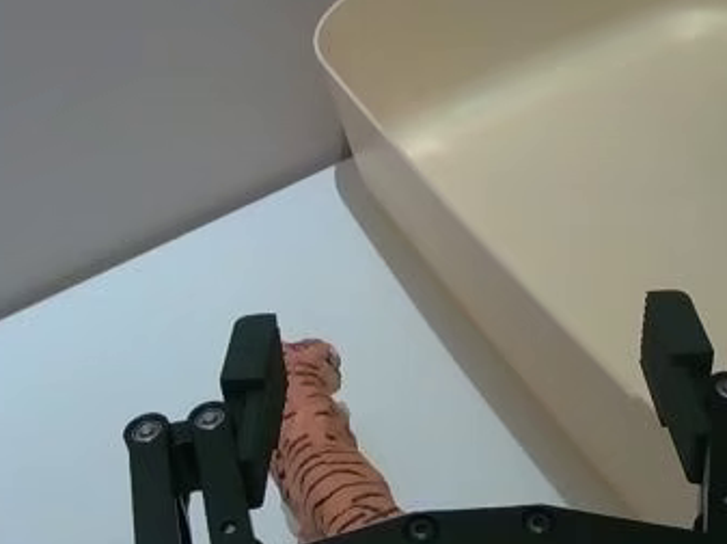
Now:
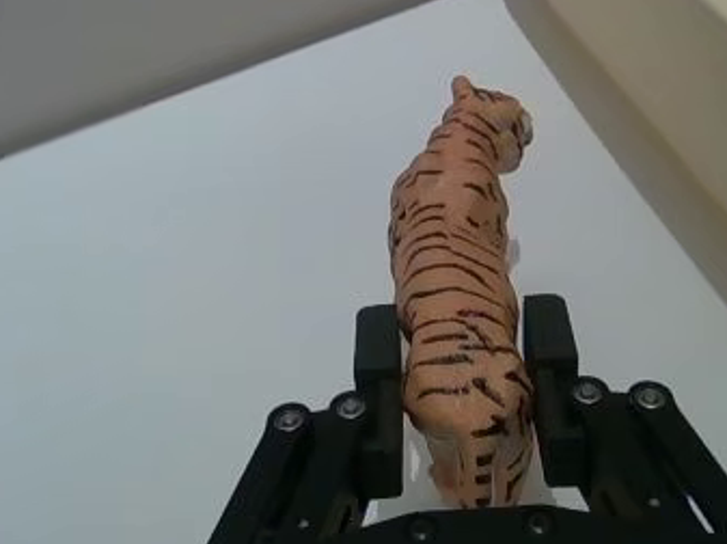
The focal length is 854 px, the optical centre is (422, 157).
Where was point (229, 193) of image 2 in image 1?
[99, 383]
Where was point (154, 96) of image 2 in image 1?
[33, 301]
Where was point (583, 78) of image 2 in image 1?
[400, 250]
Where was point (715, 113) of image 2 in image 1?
[475, 280]
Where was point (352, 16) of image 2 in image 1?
[206, 213]
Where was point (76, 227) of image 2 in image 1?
out of view
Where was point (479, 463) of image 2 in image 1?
out of view
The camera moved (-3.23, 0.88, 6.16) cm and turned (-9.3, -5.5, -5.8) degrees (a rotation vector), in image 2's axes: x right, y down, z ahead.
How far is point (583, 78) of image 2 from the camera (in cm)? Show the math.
In image 1: (400, 250)
Lens distortion: small
Corrected for the turn = (400, 250) rotated by (9.3, 5.5, 5.8) degrees = (480, 113)
Disparity in x = 480 - 583 = -103 px
Pixels from centre = 480 - 422 = 58 px
Depth = (focal length * move right - pixels from centre * move ahead) / disparity = (854 * (-3.23) - 58 * 6.16) / (-103) = (-2758.42 - 357.28) / (-103) = -3115.7 / (-103) = 30.2 cm
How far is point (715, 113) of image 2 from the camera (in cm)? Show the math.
In image 1: (475, 280)
Lens distortion: small
Corrected for the turn = (475, 280) rotated by (9.3, 5.5, 5.8) degrees = (551, 150)
Disparity in x = 551 - 715 = -164 px
Pixels from centre = 551 - 422 = 129 px
Depth = (focal length * move right - pixels from centre * move ahead) / disparity = (854 * (-3.23) - 129 * 6.16) / (-164) = (-2758.42 - 794.64) / (-164) = -3553.06 / (-164) = 21.7 cm
